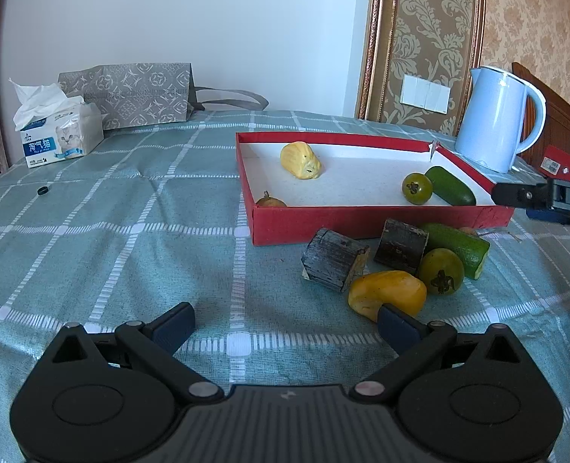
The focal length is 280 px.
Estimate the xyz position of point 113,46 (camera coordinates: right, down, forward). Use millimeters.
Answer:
(-507, -551, 587)

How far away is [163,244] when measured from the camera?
7.98 inches

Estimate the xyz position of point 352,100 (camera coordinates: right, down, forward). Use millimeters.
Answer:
(190, -375, 732)

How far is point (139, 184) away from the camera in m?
0.279

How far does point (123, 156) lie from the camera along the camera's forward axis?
35.0 cm

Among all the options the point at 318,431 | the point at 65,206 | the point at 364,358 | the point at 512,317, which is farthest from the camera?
the point at 65,206

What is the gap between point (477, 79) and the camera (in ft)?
1.525

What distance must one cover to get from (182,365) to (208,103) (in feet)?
2.223

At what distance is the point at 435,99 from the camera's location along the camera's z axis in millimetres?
706

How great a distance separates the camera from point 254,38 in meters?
0.655

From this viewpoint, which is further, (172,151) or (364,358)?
(172,151)

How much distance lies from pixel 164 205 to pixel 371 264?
0.188m

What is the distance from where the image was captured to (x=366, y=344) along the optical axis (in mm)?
146

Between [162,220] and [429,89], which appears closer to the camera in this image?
[162,220]

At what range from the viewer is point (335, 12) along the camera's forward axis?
0.626 metres

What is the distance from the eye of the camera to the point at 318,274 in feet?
0.566

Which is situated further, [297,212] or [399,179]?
[399,179]

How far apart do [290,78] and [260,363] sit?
0.789 metres

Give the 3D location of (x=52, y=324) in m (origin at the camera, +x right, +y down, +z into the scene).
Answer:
(-0.146, 0.057, 0.126)

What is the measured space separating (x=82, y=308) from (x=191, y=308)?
3.28 inches

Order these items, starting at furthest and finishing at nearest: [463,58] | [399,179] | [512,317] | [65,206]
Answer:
[463,58]
[399,179]
[65,206]
[512,317]

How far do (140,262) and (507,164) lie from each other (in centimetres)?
71.1

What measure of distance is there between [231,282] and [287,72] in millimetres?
734
